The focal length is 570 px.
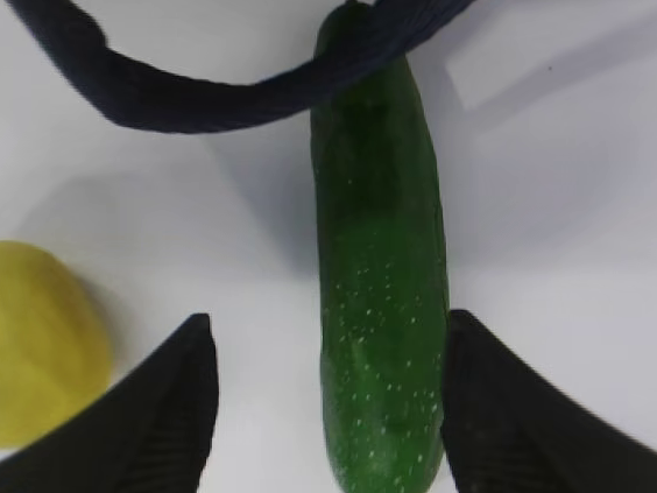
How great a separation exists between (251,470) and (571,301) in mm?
150

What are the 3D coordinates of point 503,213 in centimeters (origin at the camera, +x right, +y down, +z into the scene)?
(7.5, -1.4, 24.3)

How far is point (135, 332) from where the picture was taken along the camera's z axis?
23.0cm

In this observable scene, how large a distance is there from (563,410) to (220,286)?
169 millimetres

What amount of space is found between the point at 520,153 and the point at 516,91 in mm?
27

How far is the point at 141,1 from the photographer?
23.3cm

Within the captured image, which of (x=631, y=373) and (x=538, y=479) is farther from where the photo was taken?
(x=631, y=373)

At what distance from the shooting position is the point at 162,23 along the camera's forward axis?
9.21 inches

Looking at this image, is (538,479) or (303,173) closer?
(538,479)

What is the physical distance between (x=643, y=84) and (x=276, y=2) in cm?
16.3

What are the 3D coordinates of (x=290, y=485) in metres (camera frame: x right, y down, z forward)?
(-0.015, 0.095, 0.233)

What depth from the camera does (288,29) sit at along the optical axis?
9.39 inches

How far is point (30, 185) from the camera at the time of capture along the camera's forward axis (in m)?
0.228

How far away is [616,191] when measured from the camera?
0.247 metres

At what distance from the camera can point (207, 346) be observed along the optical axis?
11.1 centimetres

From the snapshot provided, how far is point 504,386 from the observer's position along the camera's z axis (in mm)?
88

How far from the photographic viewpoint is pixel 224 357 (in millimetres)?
232

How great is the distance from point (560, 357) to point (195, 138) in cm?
17.8

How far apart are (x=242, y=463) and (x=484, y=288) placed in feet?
0.398

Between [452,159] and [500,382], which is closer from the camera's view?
[500,382]

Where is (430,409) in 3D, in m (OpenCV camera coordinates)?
(0.035, 0.056, 0.200)
